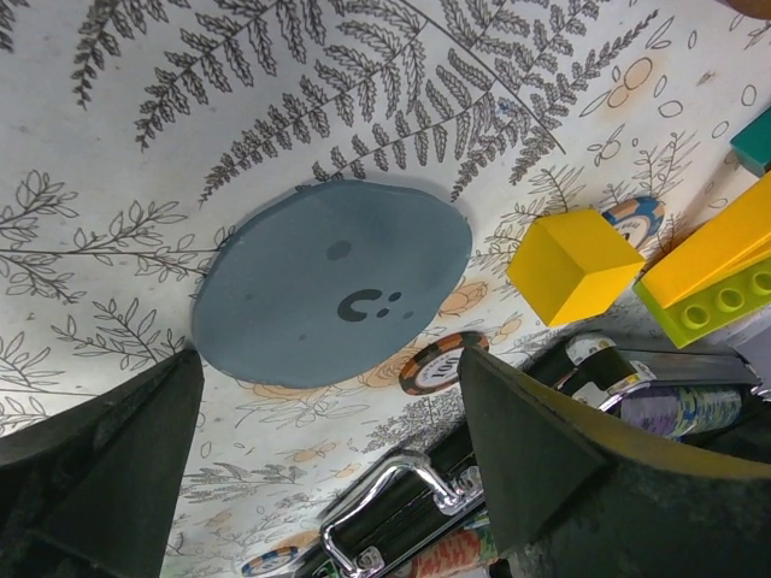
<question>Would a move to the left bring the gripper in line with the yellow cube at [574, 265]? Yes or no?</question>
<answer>no</answer>
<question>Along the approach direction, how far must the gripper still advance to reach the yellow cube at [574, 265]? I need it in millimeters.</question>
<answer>The yellow cube at [574, 265]: 21 mm.</answer>
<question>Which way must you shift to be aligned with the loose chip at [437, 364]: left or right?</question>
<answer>That's right.</answer>
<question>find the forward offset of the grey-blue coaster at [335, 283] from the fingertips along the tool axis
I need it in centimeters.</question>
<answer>Looks like 1.5 cm.</answer>
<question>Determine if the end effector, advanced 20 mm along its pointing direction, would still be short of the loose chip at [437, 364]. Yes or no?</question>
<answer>yes</answer>
